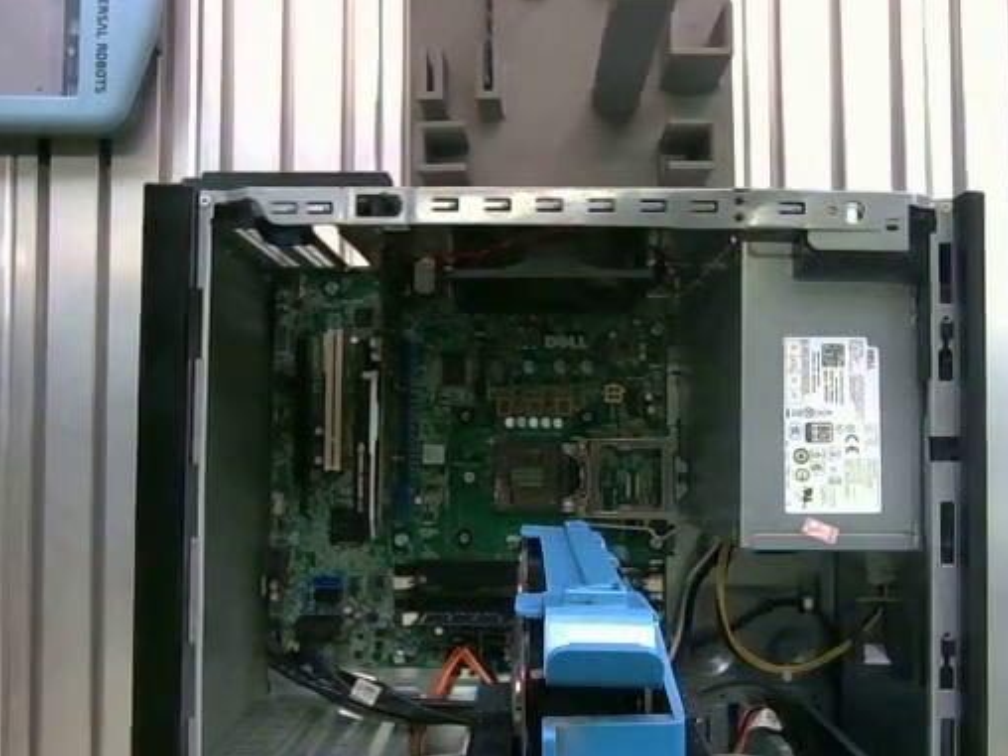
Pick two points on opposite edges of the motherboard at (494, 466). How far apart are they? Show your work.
Real size: about 24.6 cm
Edges: (274, 458), (681, 473)
Size in the image = sqrt((681 - 274)^2 + (473 - 458)^2) = 407 px
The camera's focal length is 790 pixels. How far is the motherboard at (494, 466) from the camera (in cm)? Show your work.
Distance from the camera = focal length * real size / size in the image = 790 * 24.6 / 407 = 47.7 cm
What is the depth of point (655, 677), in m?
0.119
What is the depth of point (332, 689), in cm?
42.1
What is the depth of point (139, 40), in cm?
47.9
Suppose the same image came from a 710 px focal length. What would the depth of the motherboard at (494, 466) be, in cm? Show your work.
Distance from the camera = focal length * real size / size in the image = 710 * 24.6 / 407 = 42.9 cm
